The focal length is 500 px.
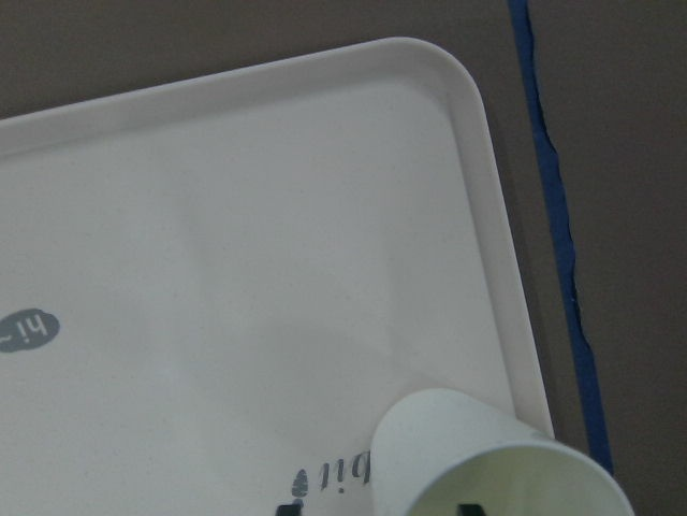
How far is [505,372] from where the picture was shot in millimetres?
226

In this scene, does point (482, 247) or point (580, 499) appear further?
point (482, 247)

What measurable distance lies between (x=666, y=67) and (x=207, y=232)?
0.725 feet

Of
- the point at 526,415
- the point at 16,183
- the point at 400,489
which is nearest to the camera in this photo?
the point at 400,489

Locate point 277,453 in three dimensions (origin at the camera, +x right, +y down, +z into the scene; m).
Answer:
(-0.029, 0.083, 0.217)

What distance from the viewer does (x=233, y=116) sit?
0.21m

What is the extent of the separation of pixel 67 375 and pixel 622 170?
259 mm

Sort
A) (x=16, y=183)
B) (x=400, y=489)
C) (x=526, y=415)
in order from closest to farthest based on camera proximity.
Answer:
(x=400, y=489) < (x=16, y=183) < (x=526, y=415)

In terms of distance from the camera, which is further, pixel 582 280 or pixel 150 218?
pixel 582 280

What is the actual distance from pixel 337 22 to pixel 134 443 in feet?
0.65

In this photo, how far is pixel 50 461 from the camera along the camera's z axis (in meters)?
0.21

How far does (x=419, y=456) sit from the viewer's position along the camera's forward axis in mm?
170

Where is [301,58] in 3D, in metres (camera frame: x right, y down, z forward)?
(-0.018, -0.083, 0.206)

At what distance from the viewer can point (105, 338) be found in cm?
20.7

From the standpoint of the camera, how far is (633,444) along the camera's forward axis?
236 mm

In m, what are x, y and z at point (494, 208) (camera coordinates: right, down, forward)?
(0.065, -0.023, 0.217)

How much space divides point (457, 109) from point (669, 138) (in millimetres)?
104

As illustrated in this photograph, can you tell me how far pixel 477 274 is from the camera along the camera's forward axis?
8.77 inches

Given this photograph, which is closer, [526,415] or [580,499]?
[580,499]

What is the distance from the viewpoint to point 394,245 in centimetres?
21.8

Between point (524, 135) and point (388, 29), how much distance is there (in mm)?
76

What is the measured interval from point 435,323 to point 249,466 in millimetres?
102

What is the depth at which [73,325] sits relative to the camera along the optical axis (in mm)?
205
